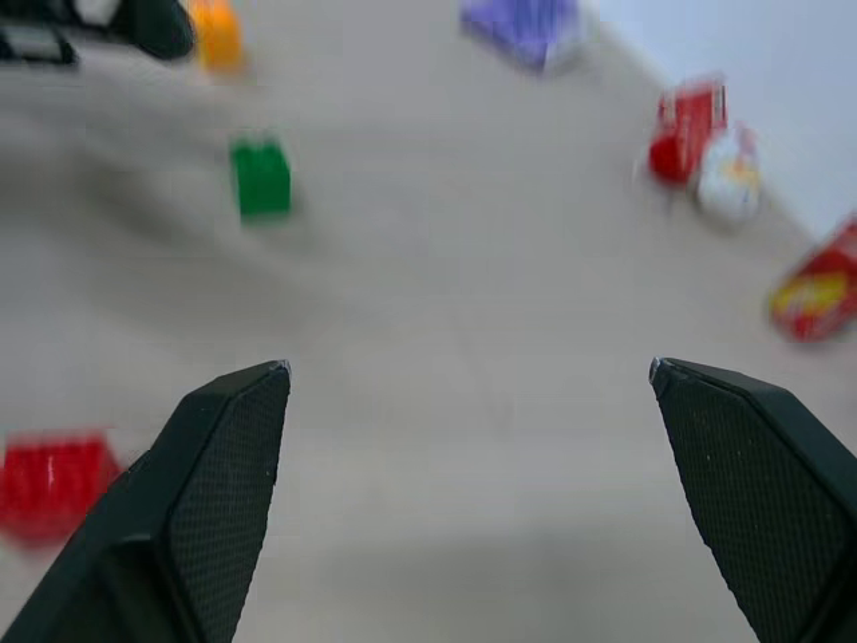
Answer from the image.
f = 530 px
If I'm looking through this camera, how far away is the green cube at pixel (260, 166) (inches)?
12.1
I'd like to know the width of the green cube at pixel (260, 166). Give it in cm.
3.1
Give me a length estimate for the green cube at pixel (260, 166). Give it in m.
0.044
